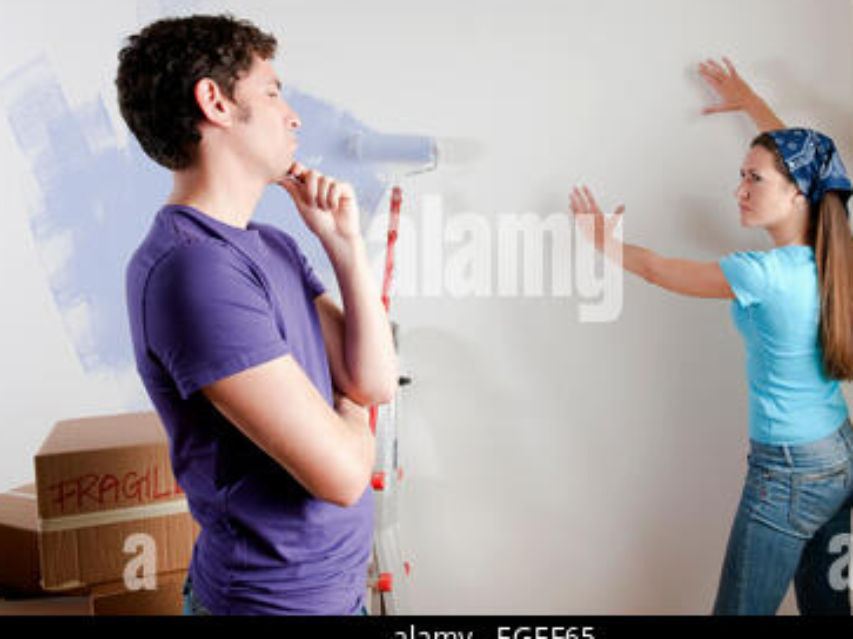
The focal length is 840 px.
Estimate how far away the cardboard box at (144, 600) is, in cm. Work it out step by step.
Opposite edges: (93, 596), (182, 595)
True size ≈ 17.2 cm
Apparent size = √((182 - 93)² + (596 - 595)²) = 89 px
Depth = focal length · true size / apparent size = 840 · 17.2 / 89 = 162.3 cm
